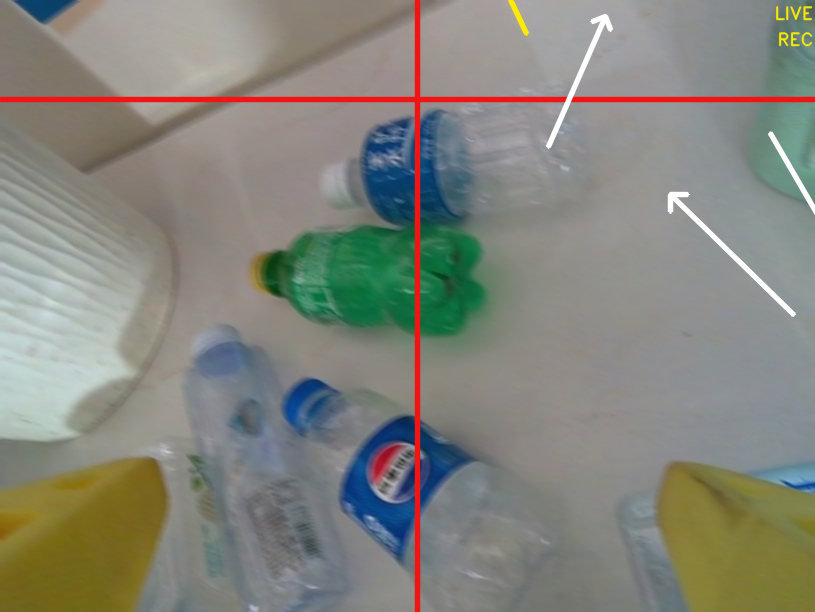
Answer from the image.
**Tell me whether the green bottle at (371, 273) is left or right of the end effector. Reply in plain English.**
In this image, the green bottle at (371, 273) sits on the gripper's left.

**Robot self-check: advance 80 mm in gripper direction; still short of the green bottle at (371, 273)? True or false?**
true

